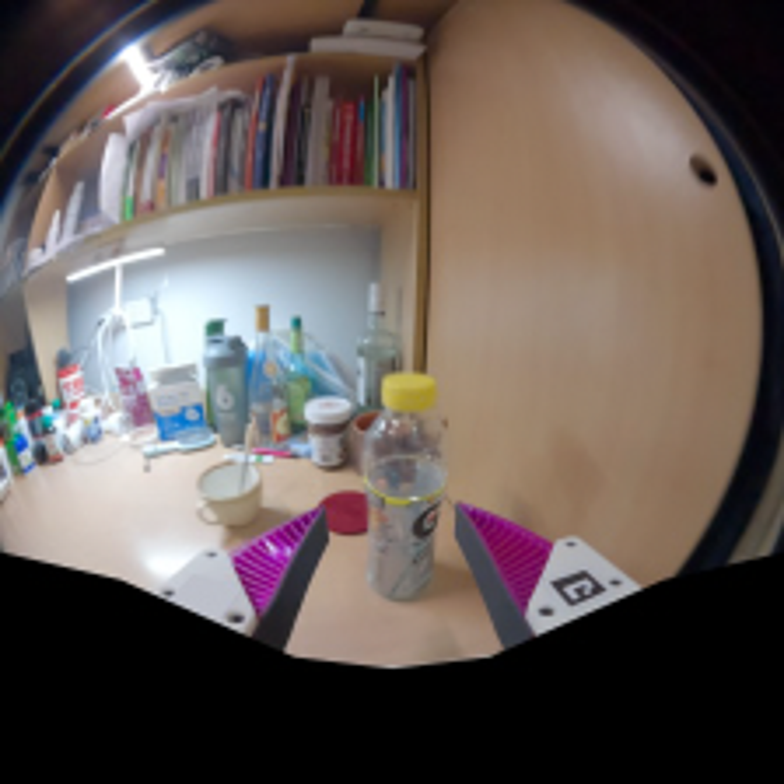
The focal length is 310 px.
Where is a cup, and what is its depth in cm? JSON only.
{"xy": [222, 502], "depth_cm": 31.4}
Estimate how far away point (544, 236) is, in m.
0.226
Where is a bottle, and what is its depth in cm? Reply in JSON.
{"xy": [404, 446], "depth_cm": 21.9}
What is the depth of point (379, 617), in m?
0.248
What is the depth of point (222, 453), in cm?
54.2
